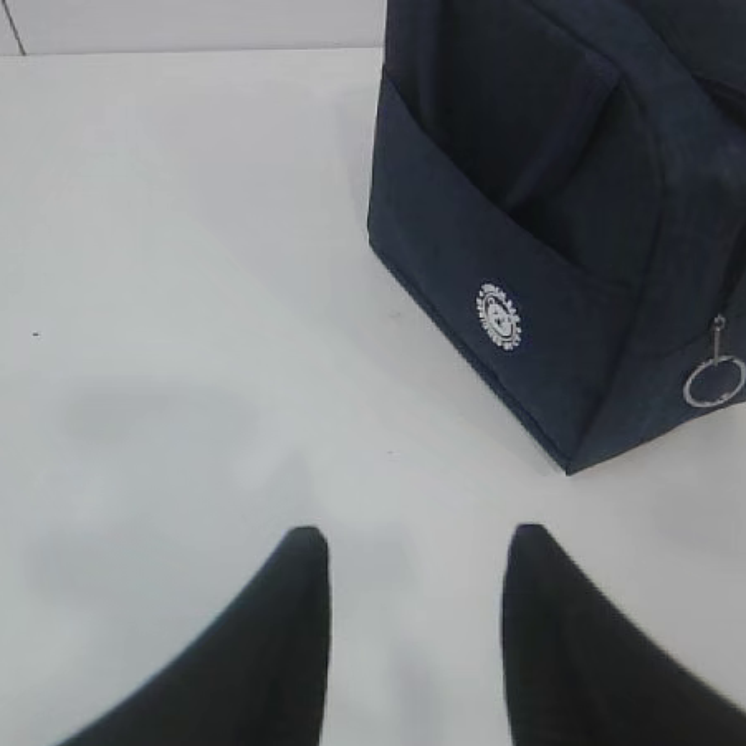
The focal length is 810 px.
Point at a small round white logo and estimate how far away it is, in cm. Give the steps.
Position in the image: (502, 321)
Opposite edges: (483, 286), (514, 348)
Apparent size = √((514 − 483)² + (348 − 286)²) = 69 px
Physical size ≈ 3.3 cm
Depth = focal length × physical size / apparent size = 810 × 3.3 / 69 = 38.7 cm
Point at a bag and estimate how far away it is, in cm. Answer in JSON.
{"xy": [607, 181], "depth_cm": 30.3}
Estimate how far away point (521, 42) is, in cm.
31.5
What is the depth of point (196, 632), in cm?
35.0
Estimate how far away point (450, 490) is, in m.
0.396
